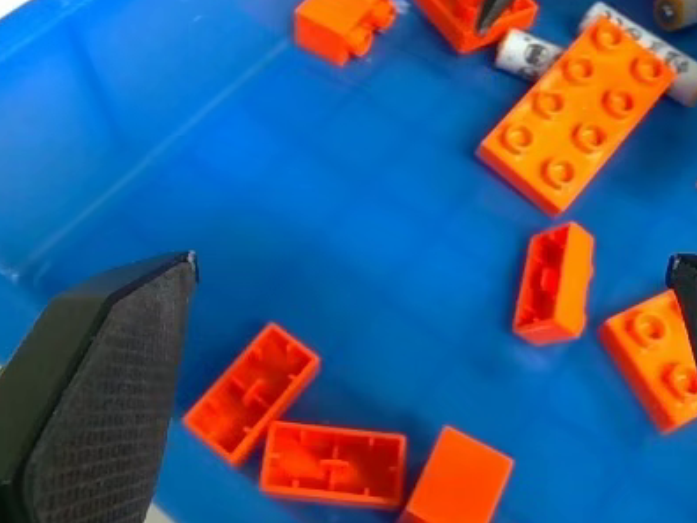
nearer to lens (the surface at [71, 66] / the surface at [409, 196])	The surface at [71, 66].
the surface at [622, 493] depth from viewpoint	16.8 cm.
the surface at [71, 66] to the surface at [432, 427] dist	12.4 cm.
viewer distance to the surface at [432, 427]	17.4 cm.
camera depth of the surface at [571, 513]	16.6 cm.
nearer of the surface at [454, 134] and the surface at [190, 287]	The surface at [190, 287].
